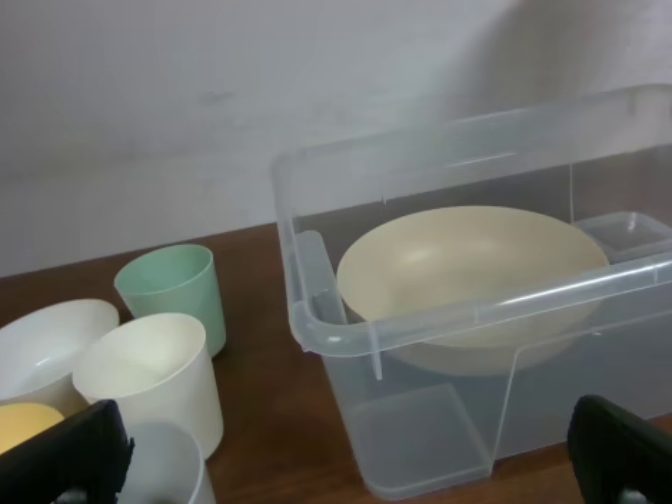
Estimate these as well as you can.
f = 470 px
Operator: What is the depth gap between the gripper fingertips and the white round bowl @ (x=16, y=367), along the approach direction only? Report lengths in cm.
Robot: 24.4
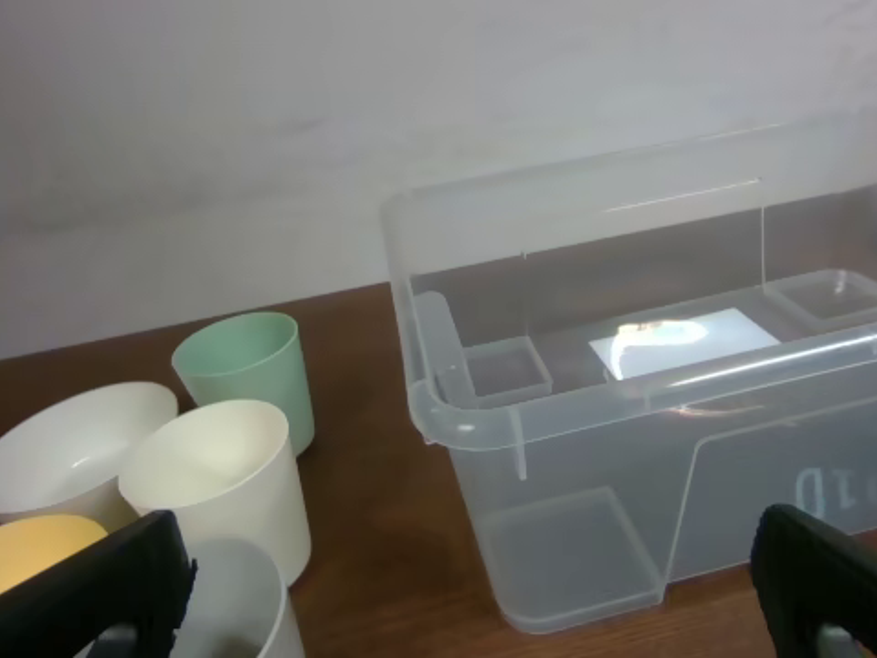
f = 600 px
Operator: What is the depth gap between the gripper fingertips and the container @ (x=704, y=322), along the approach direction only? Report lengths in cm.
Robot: 34.5
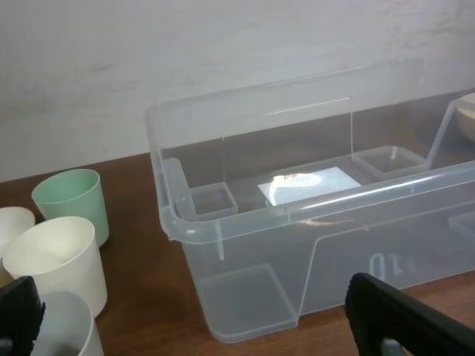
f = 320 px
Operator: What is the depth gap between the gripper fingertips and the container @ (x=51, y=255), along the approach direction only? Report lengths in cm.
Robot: 17.8
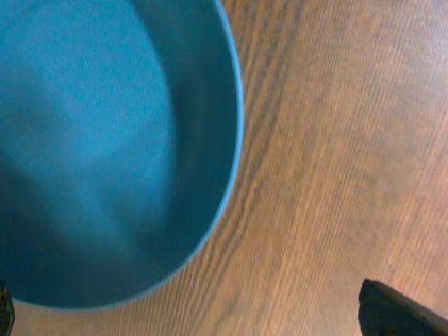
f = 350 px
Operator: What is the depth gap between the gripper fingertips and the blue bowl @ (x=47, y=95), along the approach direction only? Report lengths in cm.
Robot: 13.0
